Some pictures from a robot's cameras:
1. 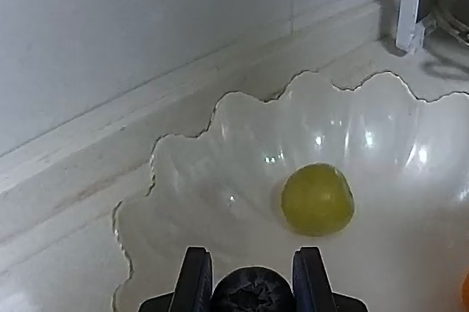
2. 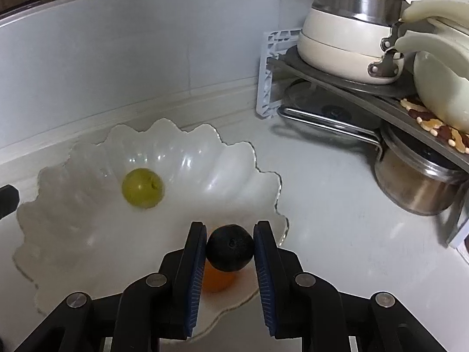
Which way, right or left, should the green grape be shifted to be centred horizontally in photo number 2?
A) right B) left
A
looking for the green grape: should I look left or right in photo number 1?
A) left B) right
B
